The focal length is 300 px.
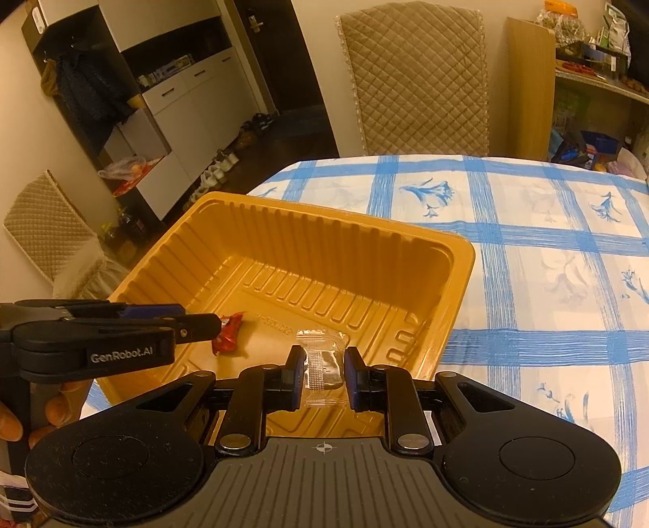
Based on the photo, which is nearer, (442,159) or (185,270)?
(185,270)

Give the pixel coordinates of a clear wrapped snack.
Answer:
(325, 368)

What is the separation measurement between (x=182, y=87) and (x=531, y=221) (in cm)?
234.3

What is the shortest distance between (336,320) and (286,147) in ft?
7.422

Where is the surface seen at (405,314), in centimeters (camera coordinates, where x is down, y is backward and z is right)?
(2.6, -22.7, 6.3)

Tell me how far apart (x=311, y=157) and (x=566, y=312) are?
202.4 cm

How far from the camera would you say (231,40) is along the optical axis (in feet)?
6.671

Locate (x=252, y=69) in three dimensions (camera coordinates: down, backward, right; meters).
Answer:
(-1.996, -2.298, -0.674)

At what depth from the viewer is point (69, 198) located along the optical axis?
1.365 meters

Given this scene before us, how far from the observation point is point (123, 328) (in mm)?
124

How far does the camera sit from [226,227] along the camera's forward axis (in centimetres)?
30.4

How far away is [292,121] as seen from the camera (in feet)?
8.356

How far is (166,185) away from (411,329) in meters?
2.068

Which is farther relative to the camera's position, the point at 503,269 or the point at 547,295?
the point at 503,269

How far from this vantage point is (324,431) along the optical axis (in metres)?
0.187

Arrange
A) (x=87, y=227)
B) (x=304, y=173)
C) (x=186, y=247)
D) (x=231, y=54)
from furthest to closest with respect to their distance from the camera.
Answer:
(x=231, y=54) > (x=87, y=227) > (x=304, y=173) > (x=186, y=247)

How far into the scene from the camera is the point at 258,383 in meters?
0.084

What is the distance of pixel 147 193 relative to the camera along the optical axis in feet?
5.482
